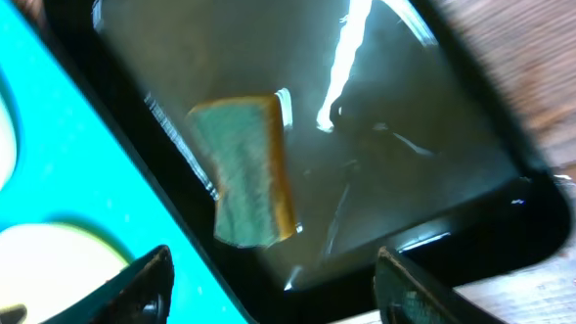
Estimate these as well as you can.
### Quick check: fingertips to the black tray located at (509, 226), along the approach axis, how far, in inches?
2.4 in

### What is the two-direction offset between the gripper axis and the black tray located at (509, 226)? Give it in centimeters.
12.3 cm right, 3.5 cm down

